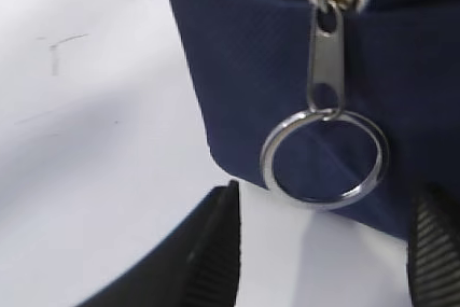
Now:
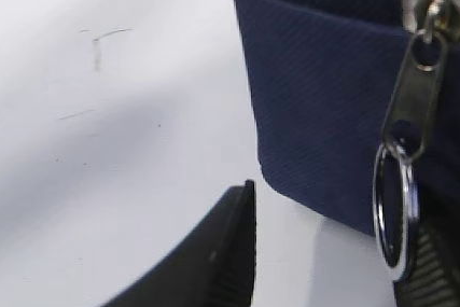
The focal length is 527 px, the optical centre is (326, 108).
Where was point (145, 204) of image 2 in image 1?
[105, 195]
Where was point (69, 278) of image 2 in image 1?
[33, 268]
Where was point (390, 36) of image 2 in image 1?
[296, 8]
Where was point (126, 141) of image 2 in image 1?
[85, 139]
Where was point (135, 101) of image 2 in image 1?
[92, 102]
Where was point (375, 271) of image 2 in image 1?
[320, 239]
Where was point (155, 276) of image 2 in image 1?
on the gripper
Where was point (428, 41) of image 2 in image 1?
[324, 9]
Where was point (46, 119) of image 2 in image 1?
[6, 123]
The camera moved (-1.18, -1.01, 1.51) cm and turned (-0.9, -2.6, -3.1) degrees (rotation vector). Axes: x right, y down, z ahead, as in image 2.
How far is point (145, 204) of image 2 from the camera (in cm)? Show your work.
In image 1: (105, 195)
Lens distortion: small
With the camera's turn undone = (105, 195) rotated by (0.9, 2.6, 3.1) degrees = (129, 174)
Disparity in y = 174 − 204 = -30 px
Pixels from centre = 174 − 108 = 66 px
Depth = (focal length × move down − pixels from centre × move ahead) ÷ disparity = (527 × (-1.01) − 66 × 1.51) ÷ (-30) = (-532.27 − 99.66) ÷ (-30) = -631.93 ÷ (-30) = 21.1 cm
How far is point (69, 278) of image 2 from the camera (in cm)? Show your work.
In image 1: (33, 268)
Lens distortion: small
With the camera's turn undone = (33, 268) rotated by (0.9, 2.6, 3.1) degrees = (57, 240)
Disparity in y = 240 − 278 = -38 px
Pixels from centre = 240 − 108 = 132 px
Depth = (focal length × move down − pixels from centre × move ahead) ÷ disparity = (527 × (-1.01) − 132 × 1.51) ÷ (-38) = (-532.27 − 199.32) ÷ (-38) = -731.59 ÷ (-38) = 19.3 cm
